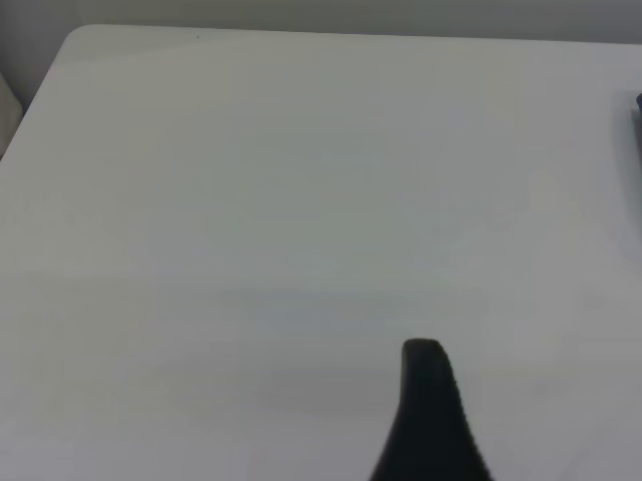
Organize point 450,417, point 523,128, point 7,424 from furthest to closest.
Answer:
point 523,128
point 7,424
point 450,417

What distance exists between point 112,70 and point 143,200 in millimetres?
196

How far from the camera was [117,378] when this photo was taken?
1.459ft

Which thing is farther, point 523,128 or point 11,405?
point 523,128

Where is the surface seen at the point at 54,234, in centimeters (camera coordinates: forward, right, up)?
(52.6, -23.2, 1.1)

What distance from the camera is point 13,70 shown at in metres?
0.763

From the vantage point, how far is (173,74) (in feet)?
2.157

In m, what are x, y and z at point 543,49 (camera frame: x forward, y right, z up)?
(0.684, 0.237, 0.219)

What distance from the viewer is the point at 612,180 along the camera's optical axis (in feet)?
1.862

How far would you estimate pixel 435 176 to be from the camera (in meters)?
0.572

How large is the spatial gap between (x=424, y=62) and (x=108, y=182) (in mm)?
353

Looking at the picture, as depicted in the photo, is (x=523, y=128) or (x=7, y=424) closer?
(x=7, y=424)

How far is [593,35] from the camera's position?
2.424 ft

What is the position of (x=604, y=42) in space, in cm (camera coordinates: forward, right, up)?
(74.6, 33.2, 24.7)

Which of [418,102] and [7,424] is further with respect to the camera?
[418,102]

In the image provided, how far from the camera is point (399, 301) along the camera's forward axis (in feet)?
1.608

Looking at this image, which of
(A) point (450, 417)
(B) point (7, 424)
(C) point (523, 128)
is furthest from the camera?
(C) point (523, 128)

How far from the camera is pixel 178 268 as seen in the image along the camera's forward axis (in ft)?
1.652

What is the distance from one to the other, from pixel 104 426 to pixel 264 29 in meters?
0.496

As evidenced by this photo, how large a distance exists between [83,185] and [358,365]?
0.301m

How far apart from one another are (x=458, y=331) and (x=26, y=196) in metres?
0.393

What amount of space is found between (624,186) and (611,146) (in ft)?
0.166

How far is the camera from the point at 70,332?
468 mm
